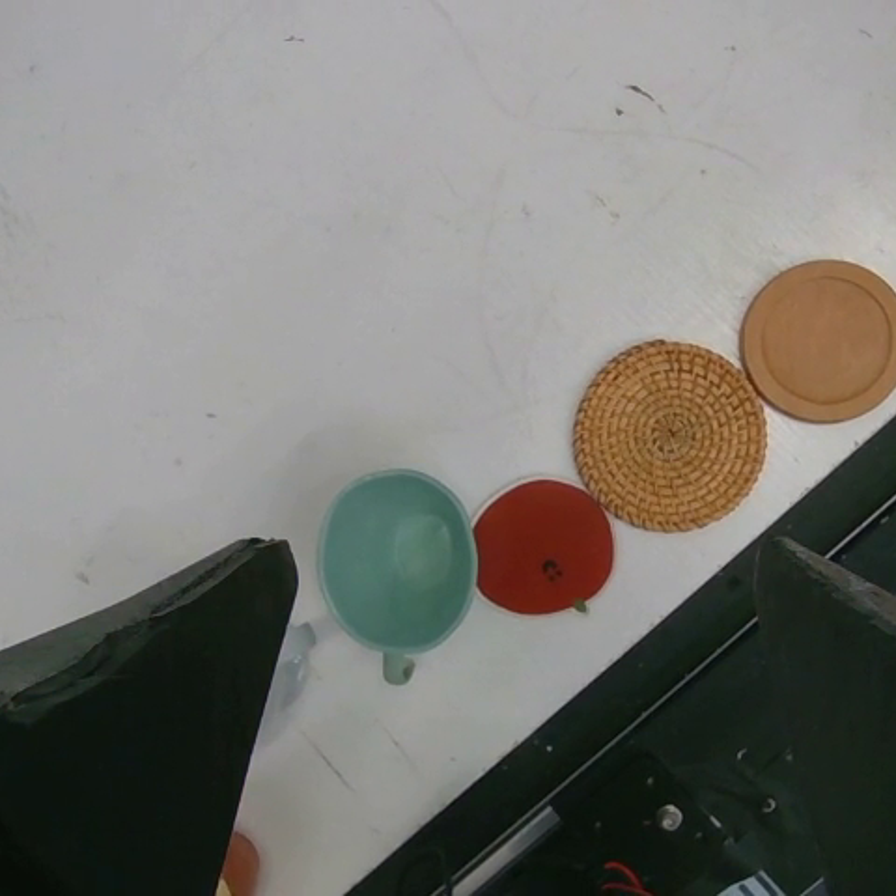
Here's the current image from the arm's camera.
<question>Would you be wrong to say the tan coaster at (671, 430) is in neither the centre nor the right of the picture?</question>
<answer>Yes</answer>
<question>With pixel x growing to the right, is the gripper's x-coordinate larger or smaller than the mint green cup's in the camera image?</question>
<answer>Larger</answer>
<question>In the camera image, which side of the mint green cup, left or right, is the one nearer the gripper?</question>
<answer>Right</answer>
